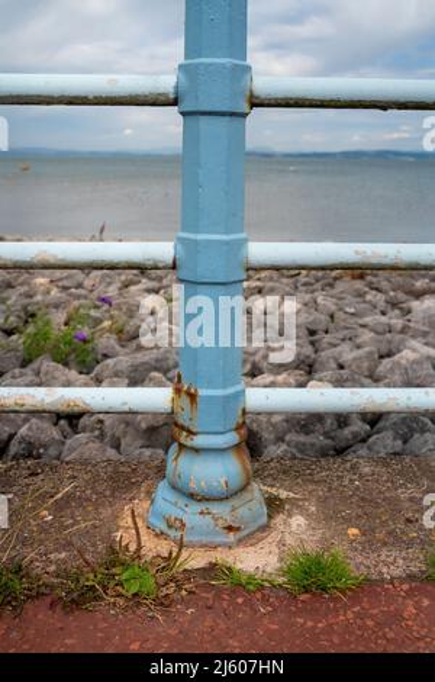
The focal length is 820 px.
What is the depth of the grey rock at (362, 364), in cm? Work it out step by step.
Edge pixels: (342, 362), (378, 362)
Real size: about 12.6 cm
Size in the image = 378 - 342 = 36 px
Distance = focal length * real size / size in the image = 820 * 12.6 / 36 = 287.0 cm
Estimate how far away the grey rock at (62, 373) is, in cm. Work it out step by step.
Edge pixels: (39, 376), (93, 382)
Real size: about 18.8 cm
Size in the image = sqrt((93 - 39)^2 + (382 - 376)^2) = 54 px
Distance = focal length * real size / size in the image = 820 * 18.8 / 54 = 285.5 cm
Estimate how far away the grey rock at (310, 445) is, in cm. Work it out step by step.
Edge pixels: (285, 445), (335, 446)
Real size: about 13.5 cm
Size in the image = sqrt((335 - 285)^2 + (446 - 445)^2) = 50 px
Distance = focal length * real size / size in the image = 820 * 13.5 / 50 = 221.4 cm
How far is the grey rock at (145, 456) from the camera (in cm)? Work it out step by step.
Edge pixels: (129, 454), (165, 456)
Real size: about 9.3 cm
Size in the image = sqrt((165 - 129)^2 + (456 - 454)^2) = 36 px
Distance = focal length * real size / size in the image = 820 * 9.3 / 36 = 211.8 cm
